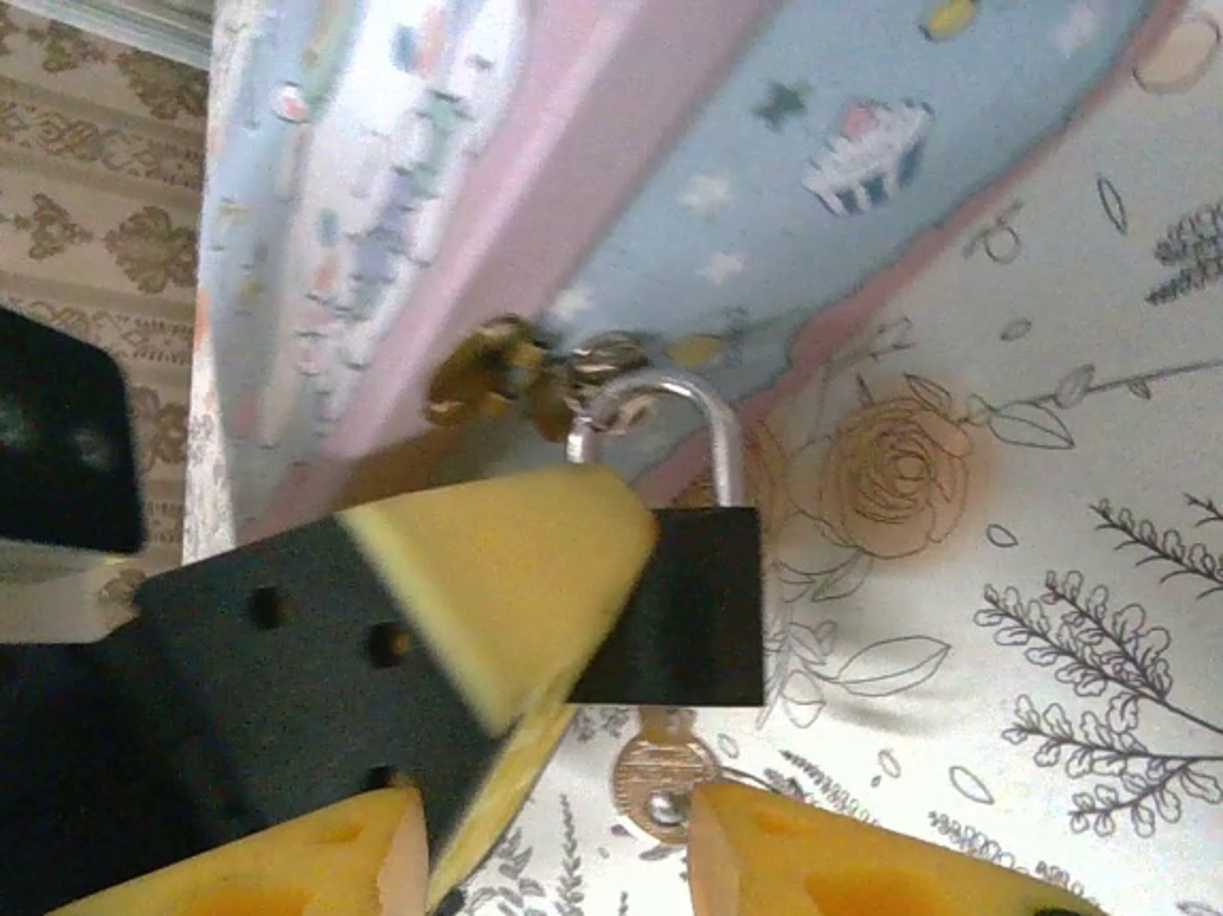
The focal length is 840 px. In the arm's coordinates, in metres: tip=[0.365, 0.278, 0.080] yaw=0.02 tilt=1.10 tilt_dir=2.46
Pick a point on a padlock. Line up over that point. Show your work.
Padlock: at (702, 608)
Going straight down, the gripper lands at: (910, 774)
Error right in the image ≈ -0.005 m
Error up in the image ≈ 0.025 m
Image right, in the arm's axes = (cos(yaw), sin(yaw)) = (cos(0.02), sin(0.02)) = (1.000, 0.020)
Image up, in the arm's axes = (-sin(yaw), cos(yaw)) = (-0.020, 1.000)
Move = error right × image right + error up × image up = -0.005 × (1.000, 0.020) + 0.025 × (-0.020, 1.000) = (-0.005, 0.025) m
New position = tip + move = (0.365, 0.278) + (-0.005, 0.025) = (0.360, 0.303) m
Length of the move = √((-0.005)² + 0.025²) = 0.025 m
Lined up before moving (within 0.02 m)? 0.025 ≥ 0.02, so no
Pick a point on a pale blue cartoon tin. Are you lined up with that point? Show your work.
Pale blue cartoon tin: at (499, 171)
Going straight down, the gripper lands at: (910, 774)
Error right in the image ≈ 0.004 m
Error up in the image ≈ 0.075 m
Image right, in the arm's axes = (cos(yaw), sin(yaw)) = (cos(0.02), sin(0.02)) = (1.000, 0.020)
Image up, in the arm's axes = (-sin(yaw), cos(yaw)) = (-0.020, 1.000)
Move = error right × image right + error up × image up = 0.004 × (1.000, 0.020) + 0.075 × (-0.020, 1.000) = (0.003, 0.075) m
New position = tip + move = (0.365, 0.278) + (0.003, 0.075) = (0.368, 0.353) m
Length of the move = √(0.003² + 0.075²) = 0.075 m
Lined up (within 0.02 m)? 0.075 ≥ 0.02, so no
